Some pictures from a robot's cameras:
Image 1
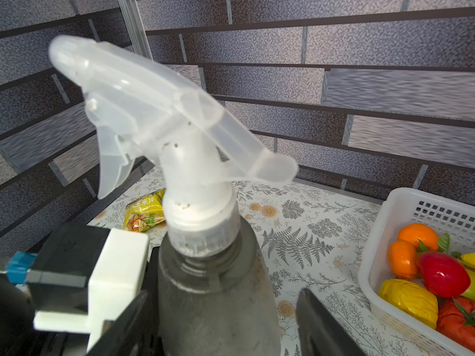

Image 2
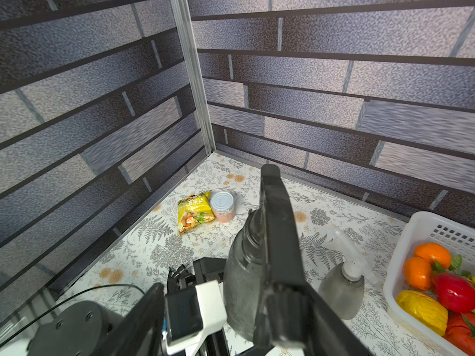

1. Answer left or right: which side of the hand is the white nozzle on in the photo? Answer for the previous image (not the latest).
Left.
